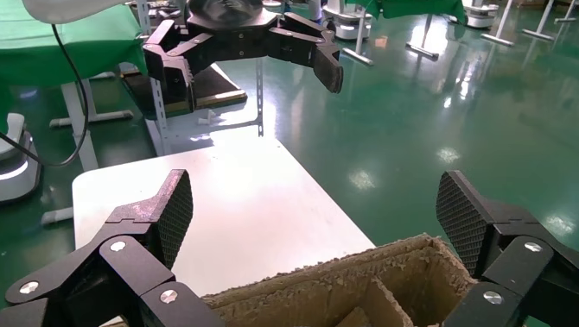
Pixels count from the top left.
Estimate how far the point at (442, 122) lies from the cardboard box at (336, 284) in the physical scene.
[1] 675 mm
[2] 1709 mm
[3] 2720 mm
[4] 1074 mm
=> 3
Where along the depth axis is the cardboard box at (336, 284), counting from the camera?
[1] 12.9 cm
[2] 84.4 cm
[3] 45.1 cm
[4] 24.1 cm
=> 3
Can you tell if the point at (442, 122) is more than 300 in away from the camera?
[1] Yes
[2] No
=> 2
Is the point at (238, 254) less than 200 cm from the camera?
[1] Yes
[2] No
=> 1
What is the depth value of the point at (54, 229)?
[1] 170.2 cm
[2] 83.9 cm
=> 1
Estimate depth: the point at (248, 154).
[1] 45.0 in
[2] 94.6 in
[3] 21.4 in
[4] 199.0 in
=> 1
